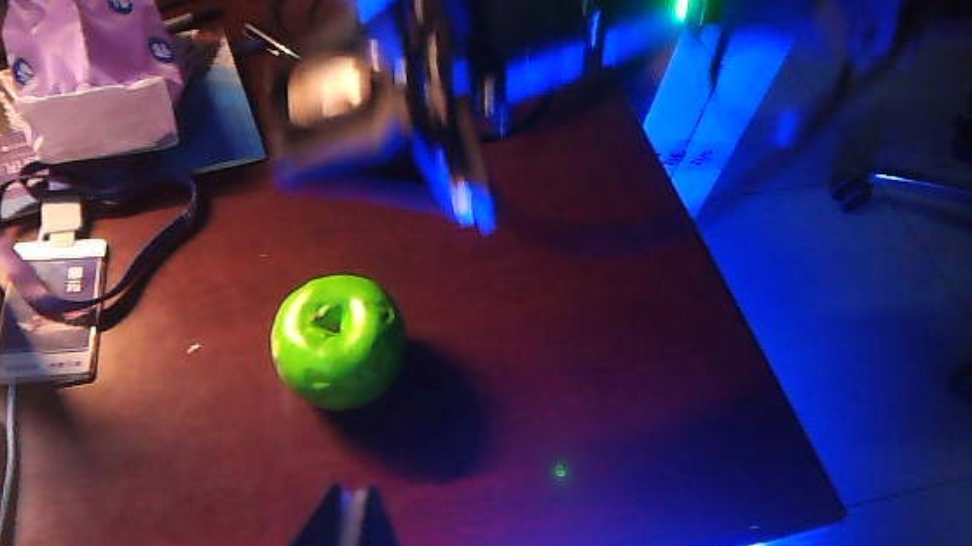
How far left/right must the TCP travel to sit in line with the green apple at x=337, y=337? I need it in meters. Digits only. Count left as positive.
0.047

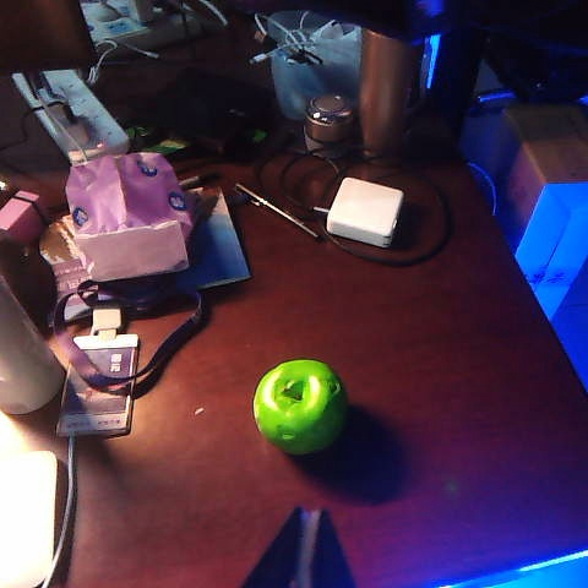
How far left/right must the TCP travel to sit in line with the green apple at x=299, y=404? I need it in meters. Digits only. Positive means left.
0.047

